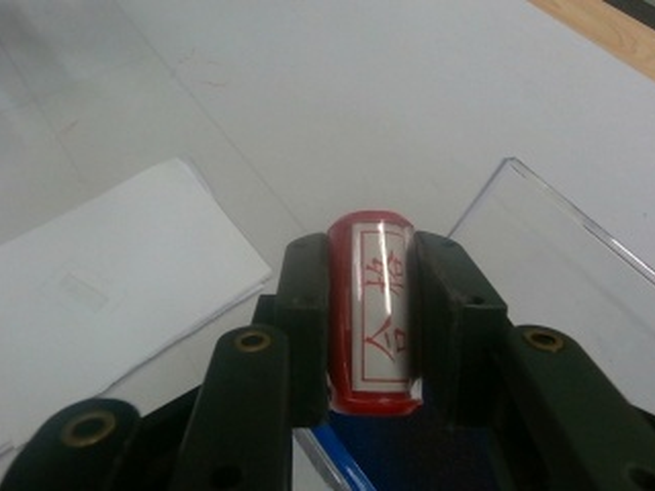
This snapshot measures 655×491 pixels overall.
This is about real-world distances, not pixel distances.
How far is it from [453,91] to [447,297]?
0.286m

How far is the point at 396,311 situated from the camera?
3.69 inches

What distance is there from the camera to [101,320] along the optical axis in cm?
22.7

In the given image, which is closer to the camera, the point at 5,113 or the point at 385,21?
the point at 5,113

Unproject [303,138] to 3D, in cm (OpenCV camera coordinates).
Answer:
(-1.6, -7.2, 29.8)

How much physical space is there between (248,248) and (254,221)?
0.063 ft

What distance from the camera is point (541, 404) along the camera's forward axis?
0.190ft

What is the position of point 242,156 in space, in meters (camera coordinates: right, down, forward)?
(-0.055, -0.058, 0.288)

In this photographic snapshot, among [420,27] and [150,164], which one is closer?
[150,164]

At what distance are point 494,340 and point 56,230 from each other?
0.847 ft

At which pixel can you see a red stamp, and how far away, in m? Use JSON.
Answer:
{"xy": [371, 311], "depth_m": 0.093}

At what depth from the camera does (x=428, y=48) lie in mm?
352

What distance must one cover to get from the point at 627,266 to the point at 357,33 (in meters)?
0.258

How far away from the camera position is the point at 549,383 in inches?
2.39

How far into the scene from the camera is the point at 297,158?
28.9 cm

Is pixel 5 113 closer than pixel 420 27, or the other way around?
pixel 5 113

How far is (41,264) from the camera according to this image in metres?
0.243

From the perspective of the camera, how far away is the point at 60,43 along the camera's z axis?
0.339 meters
